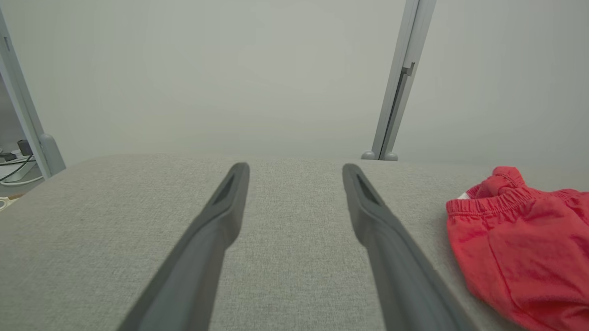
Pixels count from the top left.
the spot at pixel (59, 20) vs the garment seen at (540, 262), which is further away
It's the spot at pixel (59, 20).
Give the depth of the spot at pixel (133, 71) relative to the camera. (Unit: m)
I'd estimate 0.628 metres.
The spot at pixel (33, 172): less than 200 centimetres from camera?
yes
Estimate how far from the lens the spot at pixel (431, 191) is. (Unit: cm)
35.0 centimetres, roughly.
